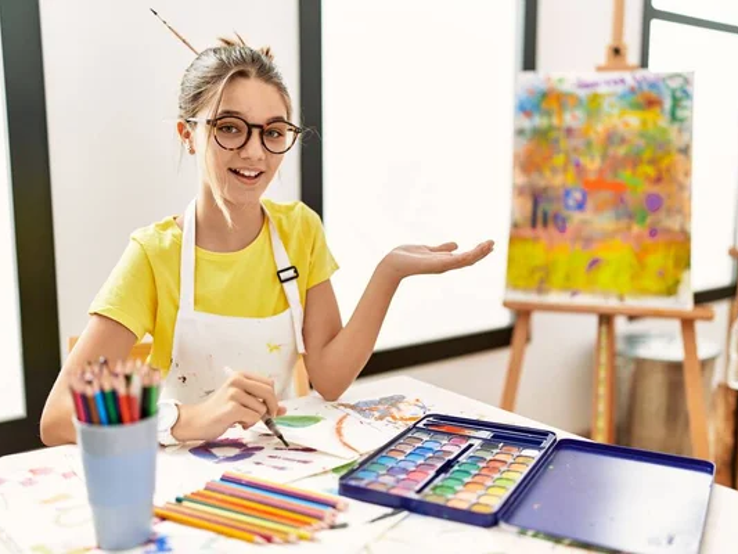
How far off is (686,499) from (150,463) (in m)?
0.67

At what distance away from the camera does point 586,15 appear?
2987mm

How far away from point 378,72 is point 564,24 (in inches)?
38.4

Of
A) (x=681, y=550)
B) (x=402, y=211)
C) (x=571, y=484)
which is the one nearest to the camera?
(x=681, y=550)

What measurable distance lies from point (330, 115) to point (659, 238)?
3.63ft

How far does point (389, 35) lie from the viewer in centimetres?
245

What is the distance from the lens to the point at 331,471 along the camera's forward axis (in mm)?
1009

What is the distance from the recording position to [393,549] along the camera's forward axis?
81 cm

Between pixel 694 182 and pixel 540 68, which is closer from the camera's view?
pixel 540 68

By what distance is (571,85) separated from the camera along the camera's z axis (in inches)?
88.4

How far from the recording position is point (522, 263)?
2.29m

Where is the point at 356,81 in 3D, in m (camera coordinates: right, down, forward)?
(-0.04, -0.65, 2.38)

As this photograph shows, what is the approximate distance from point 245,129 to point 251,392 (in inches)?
19.7

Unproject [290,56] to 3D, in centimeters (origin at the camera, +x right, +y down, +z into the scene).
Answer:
(-24, -66, 214)

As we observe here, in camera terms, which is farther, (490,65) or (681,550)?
(490,65)

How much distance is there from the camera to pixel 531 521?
2.78 feet

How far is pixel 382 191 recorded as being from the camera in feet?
8.26

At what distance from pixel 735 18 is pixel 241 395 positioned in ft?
12.7

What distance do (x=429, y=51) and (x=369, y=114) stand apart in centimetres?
37

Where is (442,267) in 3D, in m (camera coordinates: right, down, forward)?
(0.14, -0.02, 1.32)

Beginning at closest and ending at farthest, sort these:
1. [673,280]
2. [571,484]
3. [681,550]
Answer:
1. [681,550]
2. [571,484]
3. [673,280]

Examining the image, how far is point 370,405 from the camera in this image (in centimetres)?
132

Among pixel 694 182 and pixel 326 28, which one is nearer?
pixel 326 28
